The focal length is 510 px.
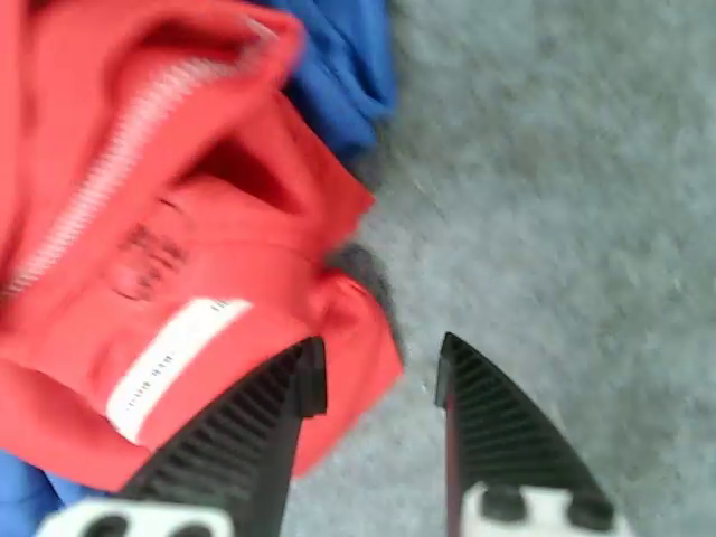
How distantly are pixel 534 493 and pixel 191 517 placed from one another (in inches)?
2.02

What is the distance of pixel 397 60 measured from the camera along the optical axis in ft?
0.472

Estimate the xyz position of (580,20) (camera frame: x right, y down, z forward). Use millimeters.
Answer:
(61, -64, 134)

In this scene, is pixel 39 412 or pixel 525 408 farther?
pixel 39 412

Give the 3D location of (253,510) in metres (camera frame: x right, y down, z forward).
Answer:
(-0.015, 0.038, 0.080)

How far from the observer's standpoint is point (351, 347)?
0.172 m

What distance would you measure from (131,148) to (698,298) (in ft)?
0.612

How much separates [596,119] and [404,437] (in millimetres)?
140

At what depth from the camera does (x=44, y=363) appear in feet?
0.492

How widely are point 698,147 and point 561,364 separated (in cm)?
8.7

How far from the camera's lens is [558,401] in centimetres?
20.2

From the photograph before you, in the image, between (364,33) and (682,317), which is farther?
(682,317)

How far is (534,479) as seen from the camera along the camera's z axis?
0.082 metres

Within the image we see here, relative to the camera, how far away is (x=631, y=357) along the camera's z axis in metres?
0.191

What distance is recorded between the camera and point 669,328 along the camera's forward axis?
0.184 metres

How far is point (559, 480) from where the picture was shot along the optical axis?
0.082m

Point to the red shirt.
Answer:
(169,280)

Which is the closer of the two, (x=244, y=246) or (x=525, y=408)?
(x=525, y=408)
